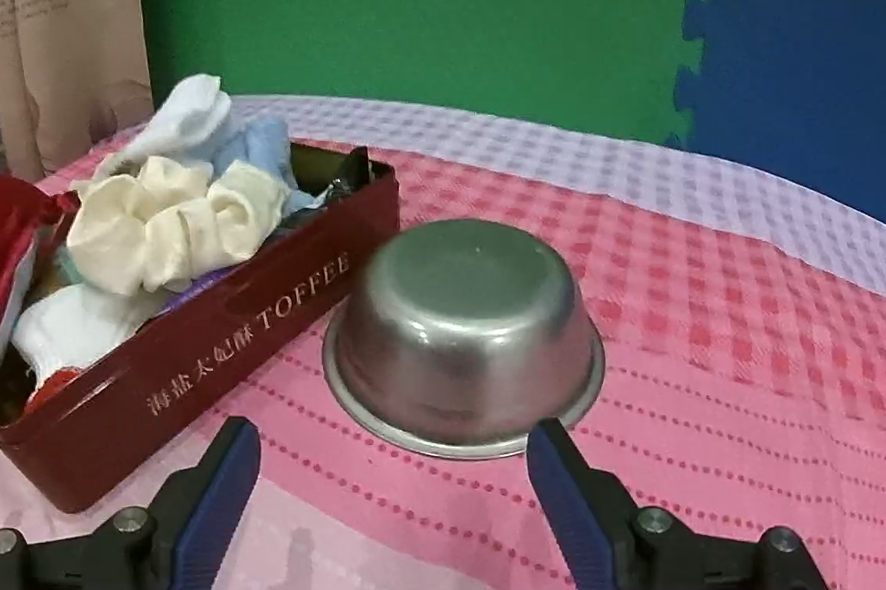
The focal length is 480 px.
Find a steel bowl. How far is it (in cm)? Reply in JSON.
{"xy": [462, 337], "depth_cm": 16.8}
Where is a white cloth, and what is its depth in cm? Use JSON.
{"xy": [159, 227], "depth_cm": 17.3}
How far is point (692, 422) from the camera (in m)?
0.170
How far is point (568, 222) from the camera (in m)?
0.306
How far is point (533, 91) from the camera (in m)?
0.470
